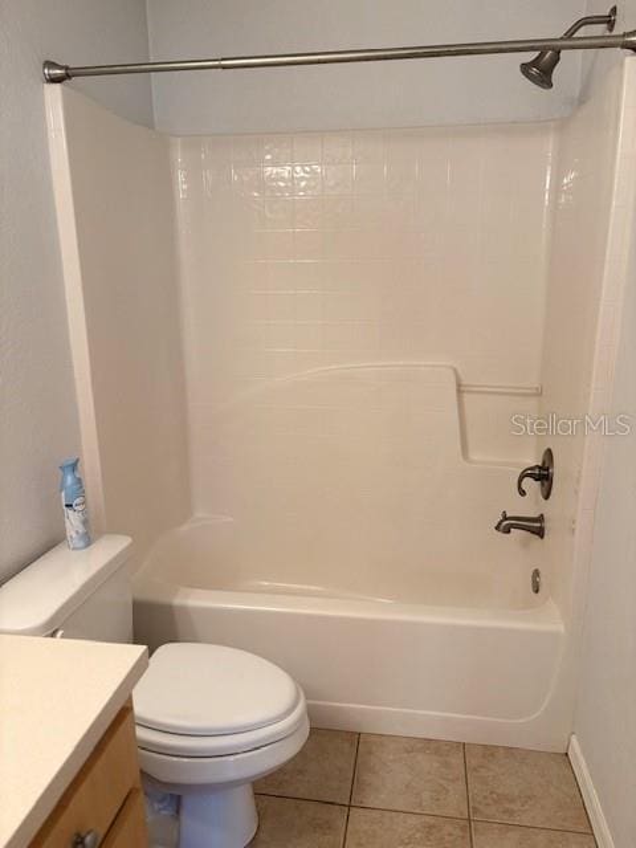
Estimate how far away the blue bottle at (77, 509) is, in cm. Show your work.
Endpoints: (69, 459), (80, 550)
Actual span: about 20.9 cm
Span in the image = sqrt((80 - 69)^2 + (550 - 459)^2) = 92 px
Focal length: about 630 px
Depth = focal length * actual span / span in the image = 630 * 20.9 / 92 = 143.1 cm
